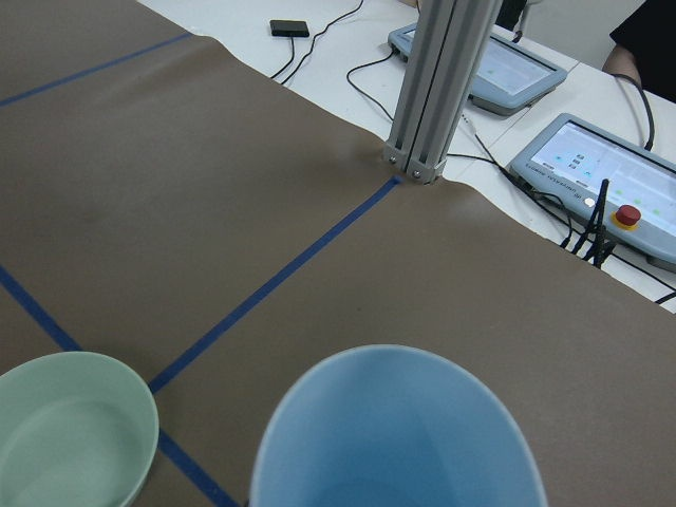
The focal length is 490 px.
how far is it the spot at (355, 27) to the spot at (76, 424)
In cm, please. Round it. It's about 89 cm.
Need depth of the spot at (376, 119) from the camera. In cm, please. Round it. That's 79 cm.
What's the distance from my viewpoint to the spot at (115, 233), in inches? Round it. 18 in from the camera.
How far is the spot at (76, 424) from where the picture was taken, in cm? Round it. Approximately 34 cm.
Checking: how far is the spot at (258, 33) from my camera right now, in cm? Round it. 93 cm from the camera.
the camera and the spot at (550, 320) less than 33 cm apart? No
